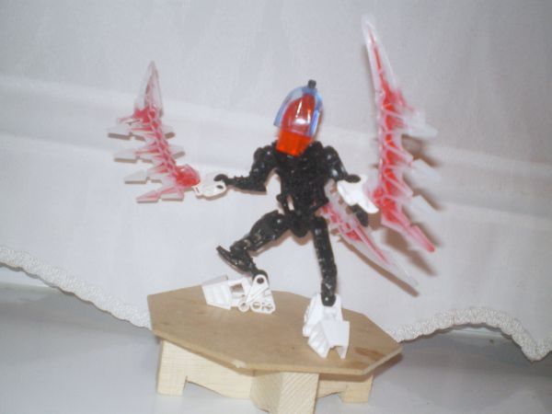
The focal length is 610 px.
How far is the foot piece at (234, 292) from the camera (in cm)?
38.8
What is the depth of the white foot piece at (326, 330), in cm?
35.3
